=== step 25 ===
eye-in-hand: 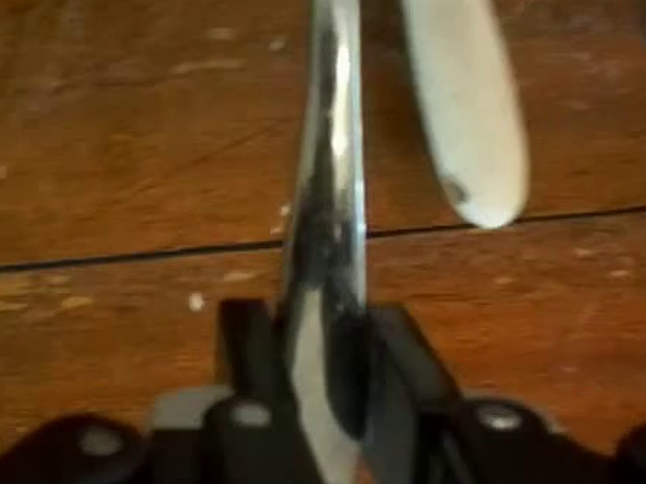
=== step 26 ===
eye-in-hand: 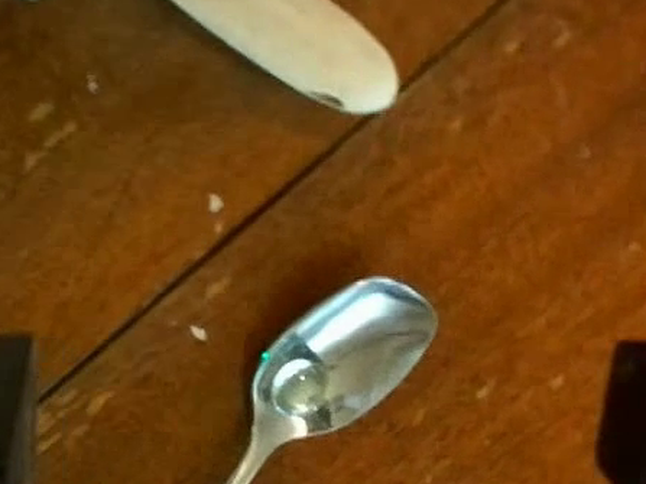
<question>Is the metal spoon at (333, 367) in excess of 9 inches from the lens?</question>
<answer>Yes.</answer>
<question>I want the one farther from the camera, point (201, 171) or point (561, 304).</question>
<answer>Point (561, 304).</answer>
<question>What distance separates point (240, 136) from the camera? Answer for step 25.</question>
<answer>About 12.4 inches.</answer>
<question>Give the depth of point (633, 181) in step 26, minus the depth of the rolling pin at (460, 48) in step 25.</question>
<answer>2.9 inches.</answer>
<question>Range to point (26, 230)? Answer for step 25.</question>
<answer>About 12.1 inches.</answer>
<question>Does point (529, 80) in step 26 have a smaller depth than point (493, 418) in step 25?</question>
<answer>No.</answer>
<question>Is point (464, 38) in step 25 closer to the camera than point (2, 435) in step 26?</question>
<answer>No.</answer>
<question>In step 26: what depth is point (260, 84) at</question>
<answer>About 12.2 inches.</answer>
